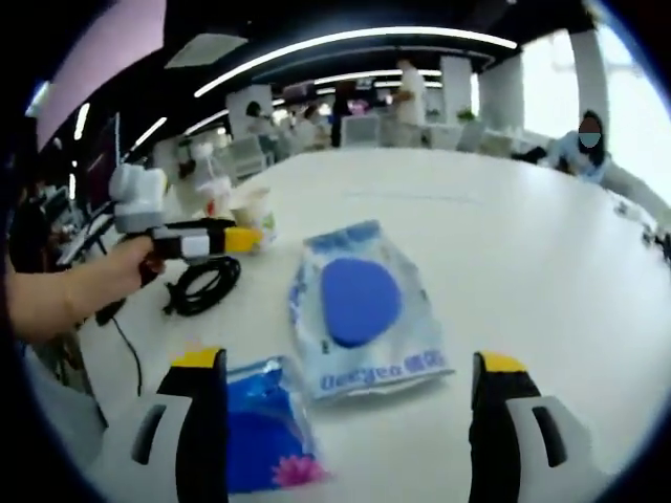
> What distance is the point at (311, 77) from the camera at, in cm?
384.2
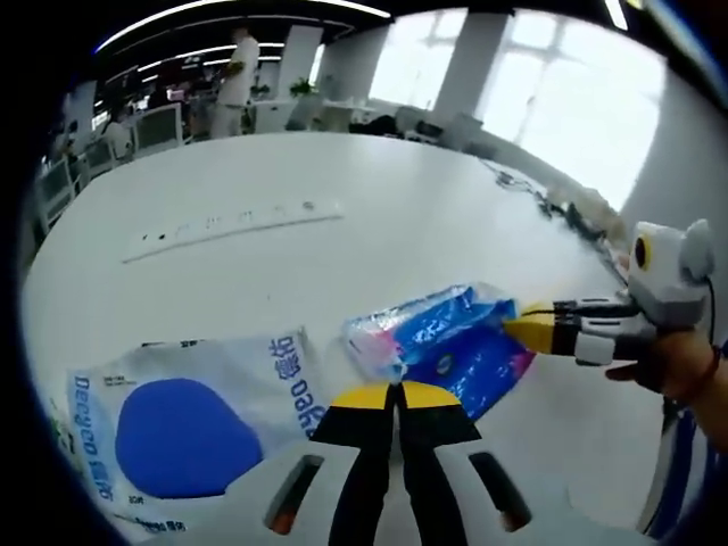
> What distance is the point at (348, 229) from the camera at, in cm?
27.7
